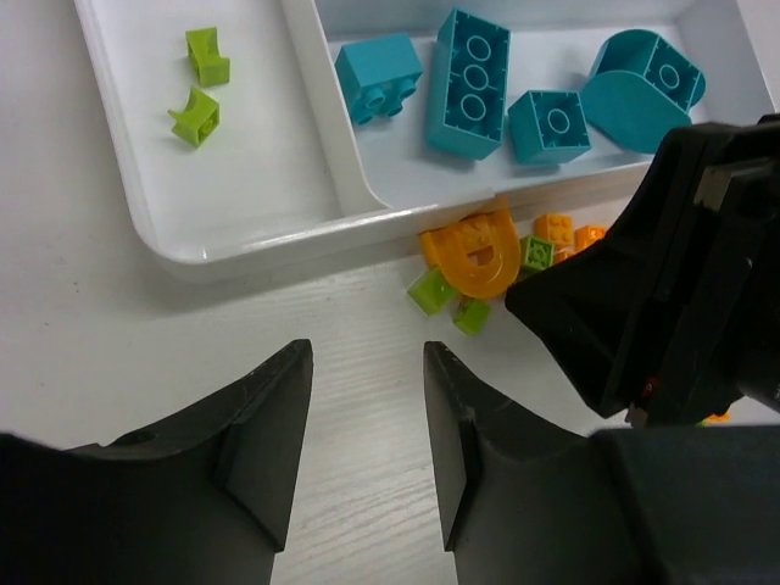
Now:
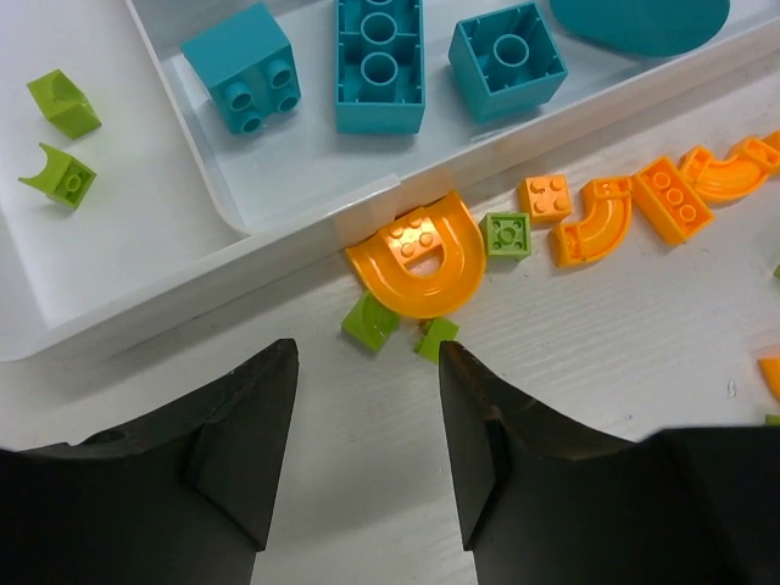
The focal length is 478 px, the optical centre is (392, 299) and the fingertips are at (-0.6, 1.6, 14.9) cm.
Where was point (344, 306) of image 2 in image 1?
[412, 275]
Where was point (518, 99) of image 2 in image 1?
[553, 156]
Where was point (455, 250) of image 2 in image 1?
[500, 253]
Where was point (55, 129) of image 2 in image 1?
[191, 74]
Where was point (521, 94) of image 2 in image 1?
[558, 153]
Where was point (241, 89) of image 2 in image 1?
[381, 93]
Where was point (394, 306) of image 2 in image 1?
[453, 283]
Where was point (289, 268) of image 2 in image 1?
[380, 238]
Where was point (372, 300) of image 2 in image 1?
[437, 274]
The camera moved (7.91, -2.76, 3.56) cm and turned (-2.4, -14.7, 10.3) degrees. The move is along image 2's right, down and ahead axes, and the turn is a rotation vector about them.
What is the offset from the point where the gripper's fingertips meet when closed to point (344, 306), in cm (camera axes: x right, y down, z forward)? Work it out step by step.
Same point in image 1: (412, 275)
Lens distortion: small
Without the rotation = (412, 275) rotated by (2.4, 14.7, -10.3) degrees = (532, 239)
Parallax in x = 532 - 344 = 188 px
Pixels from centre = 532 - 392 = 140 px
Depth = (focal length * move right - pixels from centre * move ahead) / parallax = (478 * 7.91 - 140 * 3.56) / 188 = (3780.98 - 498.4) / 188 = 3282.58 / 188 = 17.5 cm
Right of the camera = (x - centre x) * depth / focal length = (344 - 392) * 17.5 / 478 = -1.8 cm
Down from the camera = (y - centre y) * depth / focal length = (306 - 299) * 17.5 / 478 = 0.3 cm
Offset = (right, down, depth) - fingertips = (-1.8, 0.3, 17.5) - (-0.6, 1.6, 14.9) = (-1.2, -1.3, 2.6) cm
Is that point where the fingertips would close? no
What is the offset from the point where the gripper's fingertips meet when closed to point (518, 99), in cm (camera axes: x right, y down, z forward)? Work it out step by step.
Same point in image 1: (553, 156)
Lens distortion: small
Without the rotation = (553, 156) rotated by (2.4, 14.7, -10.3) degrees = (673, 72)
Parallax in x = 673 - 518 = 155 px
Pixels from centre = 673 - 392 = 281 px
Depth = (focal length * move right - pixels from centre * move ahead) / parallax = (478 * 7.91 - 281 * 3.56) / 155 = (3780.98 - 1000.36) / 155 = 2780.62 / 155 = 17.9 cm
Right of the camera = (x - centre x) * depth / focal length = (518 - 392) * 17.9 / 478 = 4.7 cm
Down from the camera = (y - centre y) * depth / focal length = (99 - 299) * 17.9 / 478 = -7.5 cm
Offset = (right, down, depth) - fingertips = (4.7, -7.5, 17.9) - (-0.6, 1.6, 14.9) = (5.3, -9.1, 3.0) cm
Is that point where the fingertips would close? no
